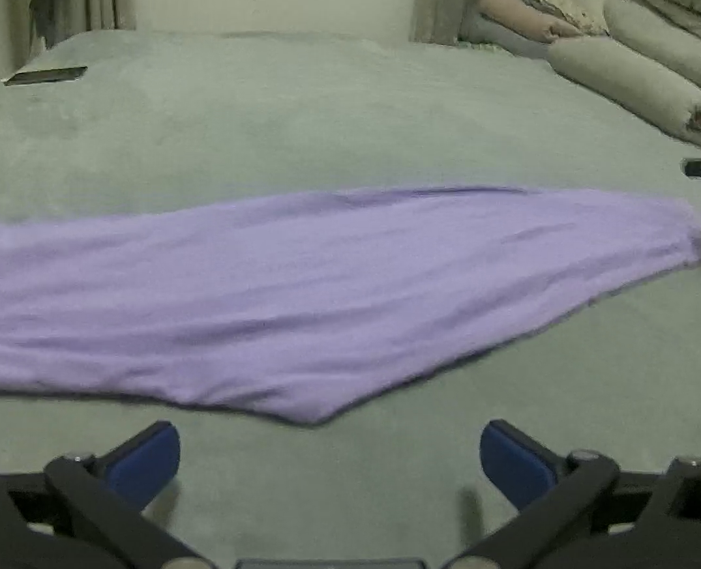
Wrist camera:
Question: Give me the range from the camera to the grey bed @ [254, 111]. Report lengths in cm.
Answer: 53.2 centimeters

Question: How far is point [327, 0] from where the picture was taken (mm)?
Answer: 2179 millimeters

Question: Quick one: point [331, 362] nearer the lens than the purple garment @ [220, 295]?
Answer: Yes

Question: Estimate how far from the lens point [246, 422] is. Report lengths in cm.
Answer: 17.7 centimeters

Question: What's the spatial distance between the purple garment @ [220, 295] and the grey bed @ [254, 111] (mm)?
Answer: 369 millimeters

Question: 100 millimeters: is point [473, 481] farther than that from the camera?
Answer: Yes

